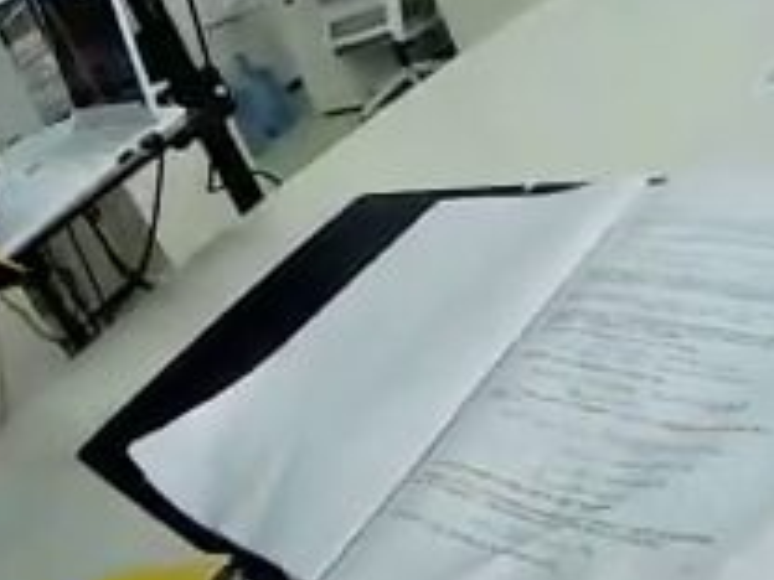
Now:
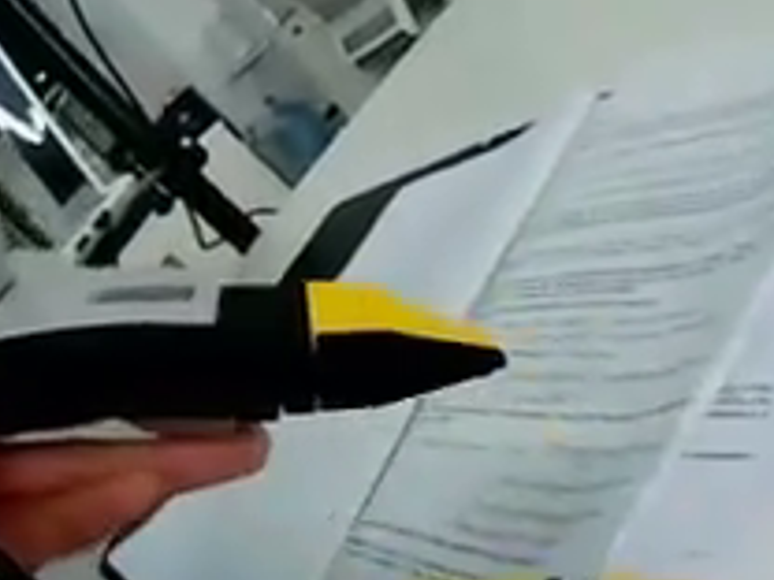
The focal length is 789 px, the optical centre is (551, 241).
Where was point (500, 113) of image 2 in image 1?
[528, 165]
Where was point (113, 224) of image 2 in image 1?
[155, 147]
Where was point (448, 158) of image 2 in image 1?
[487, 188]
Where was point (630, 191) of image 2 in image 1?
[678, 267]
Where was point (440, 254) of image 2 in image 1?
[492, 270]
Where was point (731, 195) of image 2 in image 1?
[759, 291]
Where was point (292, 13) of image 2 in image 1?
out of view
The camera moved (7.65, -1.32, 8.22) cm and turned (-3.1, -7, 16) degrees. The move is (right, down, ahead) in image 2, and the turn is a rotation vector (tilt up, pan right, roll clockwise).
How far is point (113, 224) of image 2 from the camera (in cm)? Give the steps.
Same point in image 1: (155, 147)
Lens distortion: too large to triangulate
Depth ~ 55.2 cm
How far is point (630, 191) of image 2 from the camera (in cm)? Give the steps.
Same point in image 1: (678, 267)
Lens distortion: small
Corrected for the turn = (678, 267) rotated by (3.1, 7, -16) degrees = (775, 174)
Shift in x = 775 - 630 = 145 px
Pixels from centre = 775 - 551 = 224 px
Depth = (focal length * move right - pixels from centre * move ahead) / shift = (789 * 7.65 - 224 * 8.22) / 145 = (6035.85 - 1841.28) / 145 = 4194.57 / 145 = 28.9 cm
